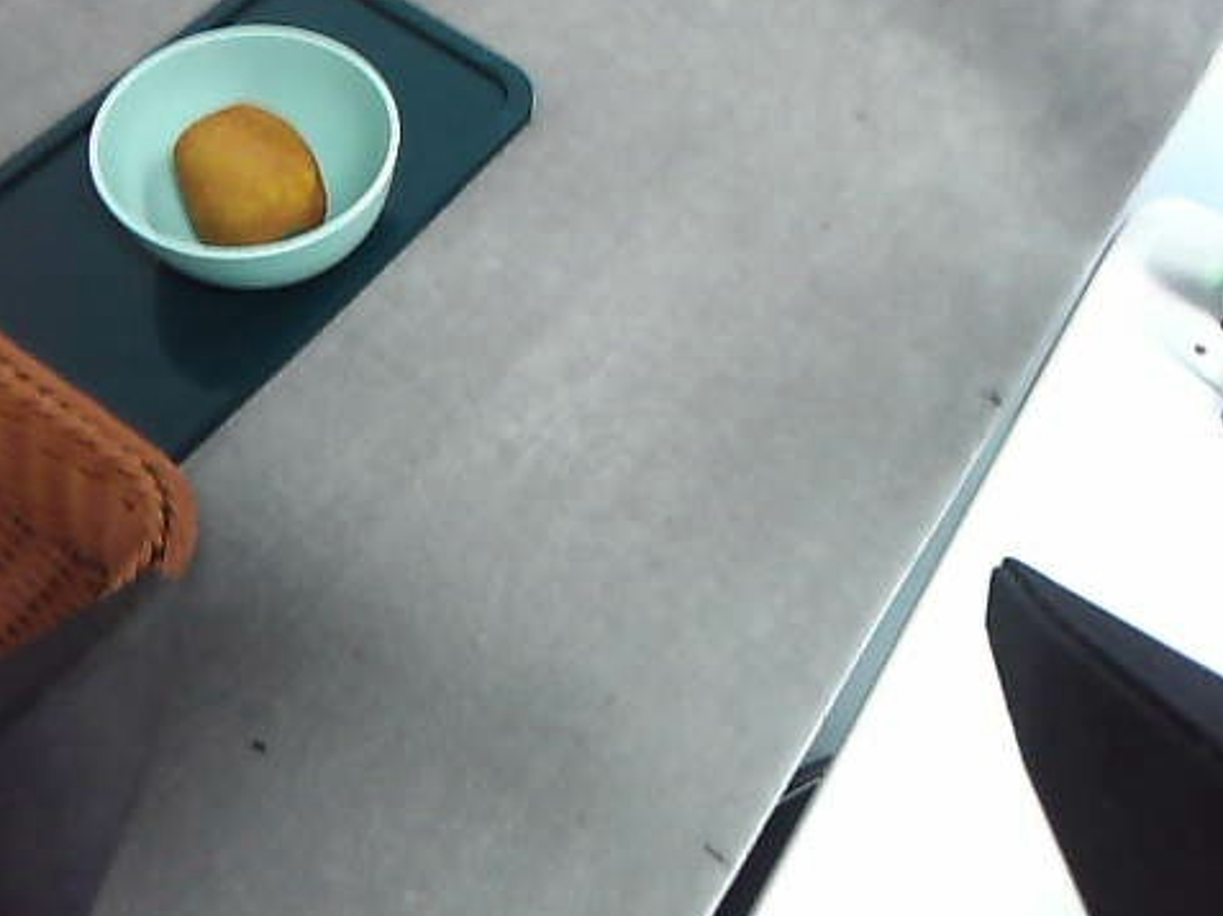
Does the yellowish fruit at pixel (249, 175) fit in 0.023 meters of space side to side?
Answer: No
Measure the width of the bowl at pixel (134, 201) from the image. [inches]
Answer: 4.8 inches
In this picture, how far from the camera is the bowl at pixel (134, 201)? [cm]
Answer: 48.4 centimeters
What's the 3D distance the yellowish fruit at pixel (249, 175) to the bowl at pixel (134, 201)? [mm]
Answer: 53 millimeters
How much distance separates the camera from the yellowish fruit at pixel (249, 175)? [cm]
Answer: 47.2 centimeters
